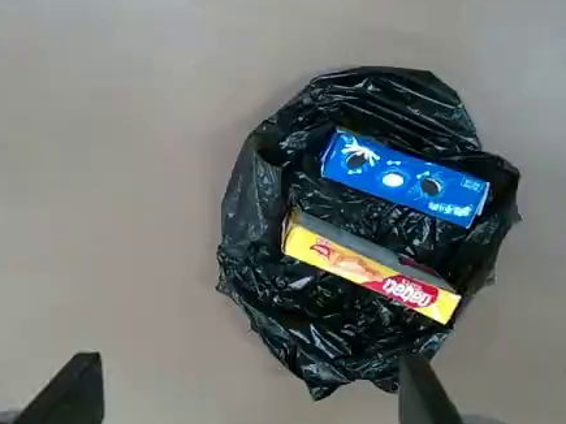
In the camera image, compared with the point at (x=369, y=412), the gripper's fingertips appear higher.
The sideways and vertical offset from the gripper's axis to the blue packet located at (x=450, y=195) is 184 millimeters right and 6 millimeters up.
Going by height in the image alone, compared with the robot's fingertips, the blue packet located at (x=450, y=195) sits higher.
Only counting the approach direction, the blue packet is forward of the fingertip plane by 392 millimeters.
